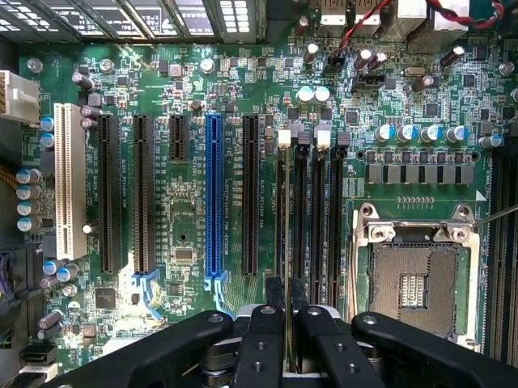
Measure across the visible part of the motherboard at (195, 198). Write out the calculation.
True size ~ 26.8 cm
Opposite edges: (21, 207), (490, 183)
Apparent size = sqrt((490 - 21)**2 + (207 - 183)**2) = 470 px
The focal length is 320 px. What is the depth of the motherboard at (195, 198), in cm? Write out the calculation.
Depth = focal length * true size / apparent size = 320 * 26.8 / 470 = 18.2 cm
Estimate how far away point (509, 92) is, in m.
0.18
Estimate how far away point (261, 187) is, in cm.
18.4
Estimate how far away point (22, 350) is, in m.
0.18
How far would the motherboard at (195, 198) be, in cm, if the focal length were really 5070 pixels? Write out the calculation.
Depth = focal length * true size / apparent size = 5070 * 26.8 / 470 = 289.1 cm
